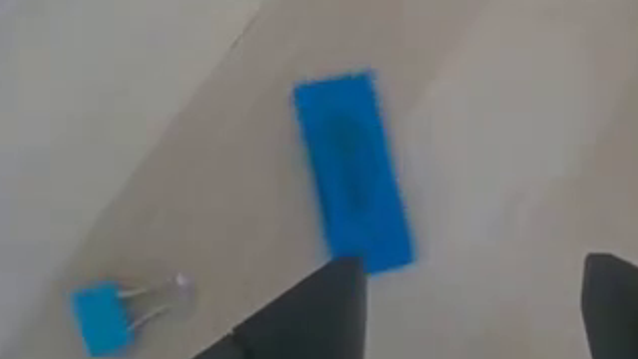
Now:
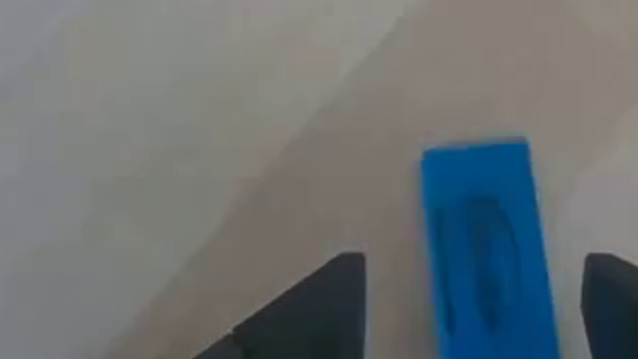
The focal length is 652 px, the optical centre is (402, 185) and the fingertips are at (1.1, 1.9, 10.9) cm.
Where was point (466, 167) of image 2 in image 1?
[327, 97]
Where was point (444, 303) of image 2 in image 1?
[321, 198]
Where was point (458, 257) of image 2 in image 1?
[324, 161]
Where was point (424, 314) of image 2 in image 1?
[306, 206]
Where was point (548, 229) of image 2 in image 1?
[392, 137]
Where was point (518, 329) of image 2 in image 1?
[377, 211]
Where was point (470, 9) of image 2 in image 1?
out of view
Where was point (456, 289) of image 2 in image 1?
[328, 187]
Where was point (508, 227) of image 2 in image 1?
[363, 136]
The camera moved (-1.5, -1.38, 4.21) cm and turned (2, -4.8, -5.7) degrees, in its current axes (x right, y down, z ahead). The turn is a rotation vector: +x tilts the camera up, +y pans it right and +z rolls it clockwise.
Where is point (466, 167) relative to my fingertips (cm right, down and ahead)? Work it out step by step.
In image 1: (327, 97)
Lens distortion: small
Corrected for the turn = (327, 97) rotated by (-2, 4.8, 5.7) degrees = (390, 116)
Shift in x = 390 - 466 = -76 px
Pixels from centre = 390 - 402 = -12 px
Depth = (focal length · move right - pixels from centre · move ahead) / shift = (652 · (-1.5) - (-12) · 4.21) / (-76) = (-978 - (-50.52)) / (-76) = -927.48 / (-76) = 12.2 cm
Right of the camera = (x - centre x) · depth / focal length = (466 - 402) · 12.2 / 652 = 1.2 cm
Down from the camera = (y - centre y) · depth / focal length = (167 - 185) · 12.2 / 652 = -0.3 cm
Offset = (right, down, depth) - fingertips = (1.2, -0.3, 12.2) - (1.1, 1.9, 10.9) = (0.1, -2.2, 1.3) cm
Is that point where the fingertips would close? no
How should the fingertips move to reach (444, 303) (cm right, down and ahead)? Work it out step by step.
In image 1: (321, 198)
Lens distortion: small
Corrected for the turn = (321, 198) rotated by (-2, 4.8, 5.7) degrees = (374, 215)
Shift in y = 215 - 303 = -88 px
Pixels from centre = 215 - 185 = 30 px
Depth = (focal length · move down - pixels from centre · move ahead) / shift = (652 · (-1.38) - 30 · 4.21) / (-88) = (-899.76 - 126.3) / (-88) = -1026.06 / (-88) = 11.7 cm
Right of the camera = (x - centre x) · depth / focal length = (444 - 402) · 11.7 / 652 = 0.8 cm
Down from the camera = (y - centre y) · depth / focal length = (303 - 185) · 11.7 / 652 = 2.1 cm
Offset = (right, down, depth) - fingertips = (0.8, 2.1, 11.7) - (1.1, 1.9, 10.9) = (-0.3, 0.2, 0.8) cm
Is that point where the fingertips would close? maybe
